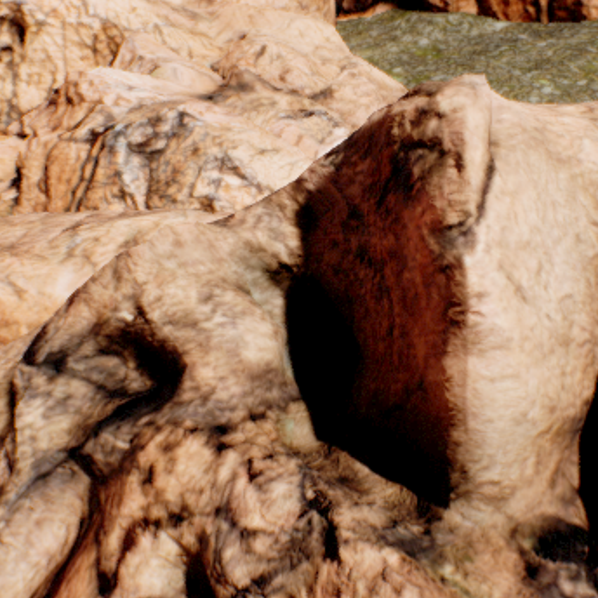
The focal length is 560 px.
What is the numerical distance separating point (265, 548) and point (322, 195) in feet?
9.30

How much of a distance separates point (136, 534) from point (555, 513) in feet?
8.74

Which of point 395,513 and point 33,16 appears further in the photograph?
point 33,16

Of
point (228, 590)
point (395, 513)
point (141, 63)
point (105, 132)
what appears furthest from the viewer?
point (141, 63)

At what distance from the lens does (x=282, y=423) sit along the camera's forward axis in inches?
186

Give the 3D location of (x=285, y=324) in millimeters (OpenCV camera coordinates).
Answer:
(-93, 201, 5262)

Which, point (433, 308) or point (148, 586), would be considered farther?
point (148, 586)

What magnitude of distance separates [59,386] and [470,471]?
3.55 meters

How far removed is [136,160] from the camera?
969 inches

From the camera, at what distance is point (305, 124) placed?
28.3 meters

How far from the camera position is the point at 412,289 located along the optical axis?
370 cm

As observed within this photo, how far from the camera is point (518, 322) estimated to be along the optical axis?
3238 mm

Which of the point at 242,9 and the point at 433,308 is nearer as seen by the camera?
the point at 433,308

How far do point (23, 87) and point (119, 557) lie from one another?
140 ft

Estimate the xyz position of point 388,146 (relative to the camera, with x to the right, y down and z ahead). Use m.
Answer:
(0.66, -1.11, 3.88)

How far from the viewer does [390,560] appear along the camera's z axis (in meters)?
2.96

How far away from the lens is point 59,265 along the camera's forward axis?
7.46 meters

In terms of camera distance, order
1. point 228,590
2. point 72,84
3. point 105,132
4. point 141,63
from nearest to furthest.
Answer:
point 228,590
point 105,132
point 72,84
point 141,63

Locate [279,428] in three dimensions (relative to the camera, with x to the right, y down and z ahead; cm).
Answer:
(-13, 99, 467)

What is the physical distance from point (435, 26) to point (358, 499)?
182ft

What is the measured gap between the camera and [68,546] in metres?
4.66

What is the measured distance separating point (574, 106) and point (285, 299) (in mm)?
3234

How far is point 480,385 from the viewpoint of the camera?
10.7 feet
